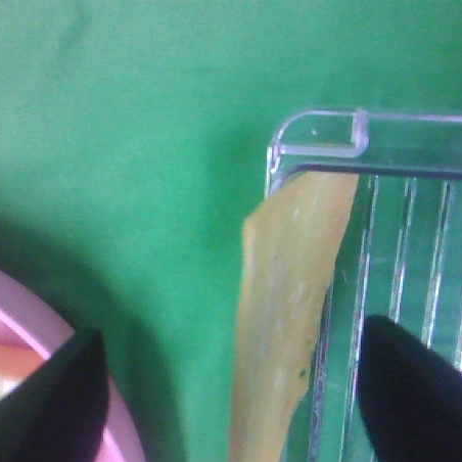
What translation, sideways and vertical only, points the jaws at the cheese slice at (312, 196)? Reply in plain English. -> Move 2.3 centimeters right and 3.3 centimeters up.
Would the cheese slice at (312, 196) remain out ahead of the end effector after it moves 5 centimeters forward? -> No.
